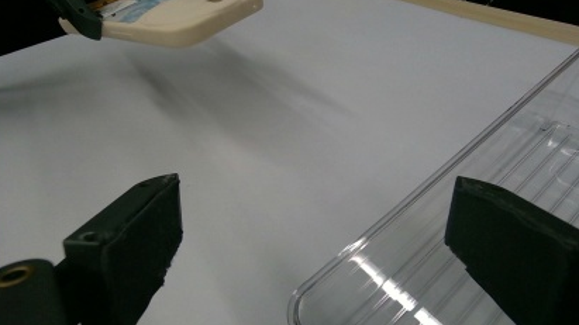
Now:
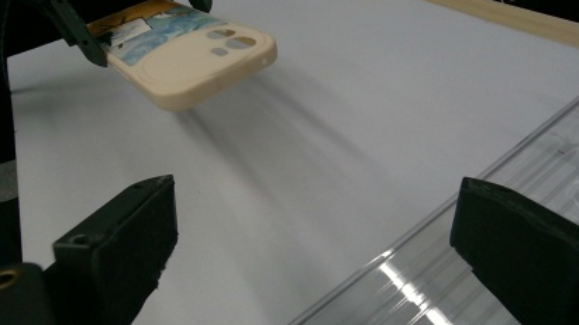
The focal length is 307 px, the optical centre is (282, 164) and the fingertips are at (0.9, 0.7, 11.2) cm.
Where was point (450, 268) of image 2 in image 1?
[430, 261]
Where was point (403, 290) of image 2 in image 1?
[384, 287]
